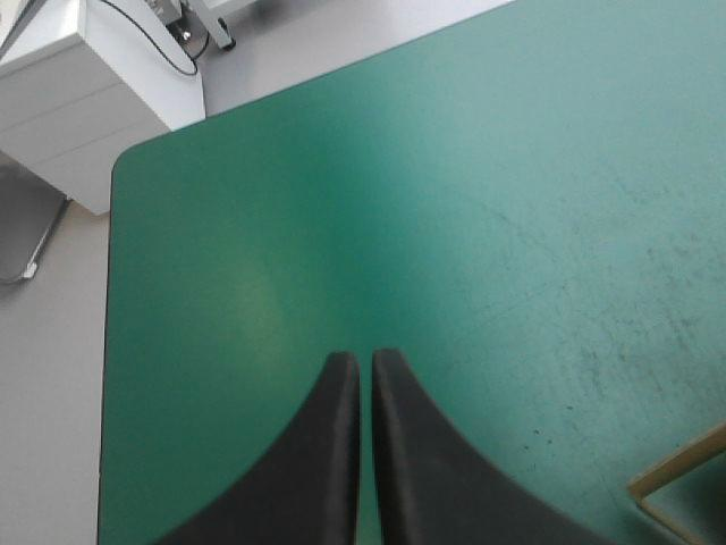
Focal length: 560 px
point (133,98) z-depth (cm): 131.8
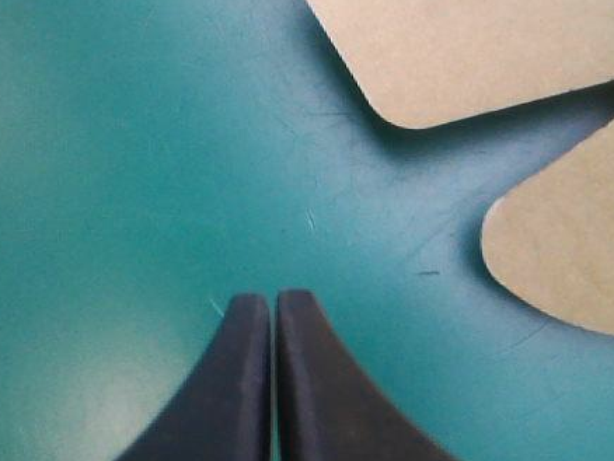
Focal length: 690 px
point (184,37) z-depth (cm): 30.6
